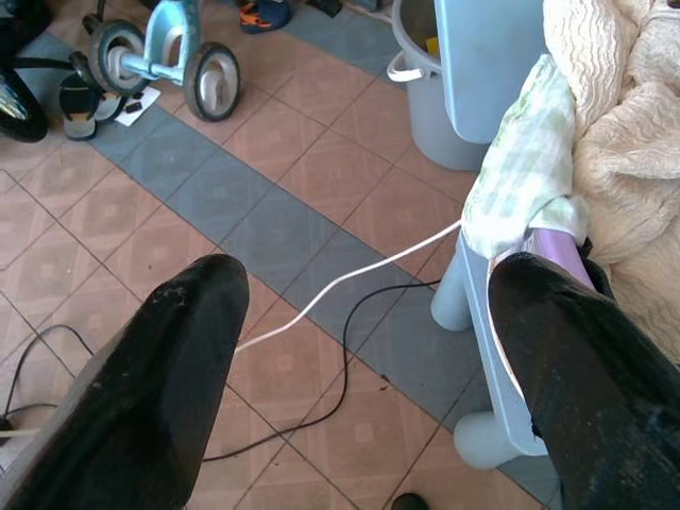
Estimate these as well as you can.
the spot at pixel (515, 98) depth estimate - 35.4 cm
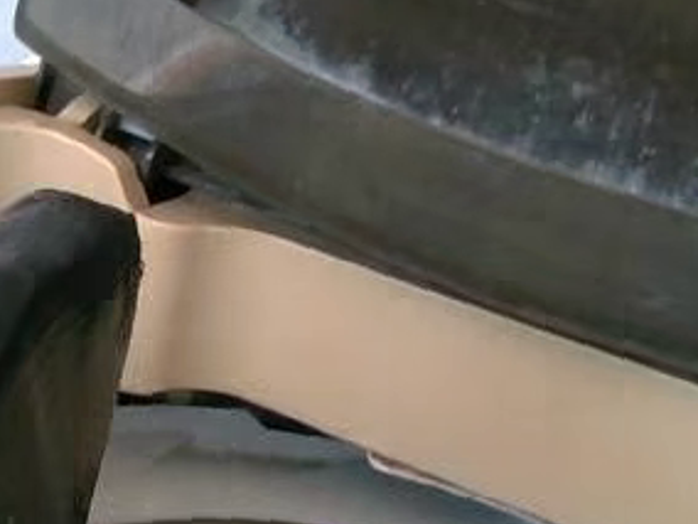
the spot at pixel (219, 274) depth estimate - 35.8 cm
